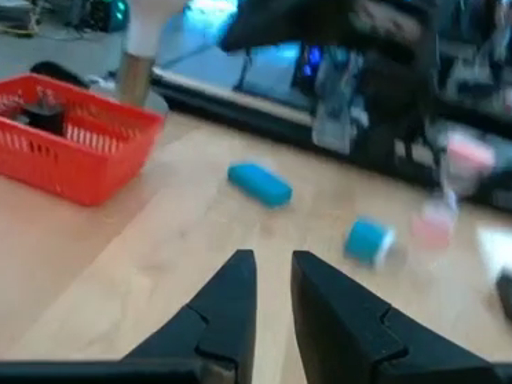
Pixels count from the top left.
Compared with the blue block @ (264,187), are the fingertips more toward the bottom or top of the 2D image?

The fingertips are closer to the bottom edge than the blue block @ (264,187).

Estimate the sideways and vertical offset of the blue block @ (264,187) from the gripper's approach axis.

It's 2.2 cm to the right and 9.2 cm down.

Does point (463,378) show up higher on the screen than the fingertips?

Nope.

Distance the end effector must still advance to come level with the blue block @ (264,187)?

Around 31.0 cm to go.

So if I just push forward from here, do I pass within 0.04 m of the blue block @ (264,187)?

Nope

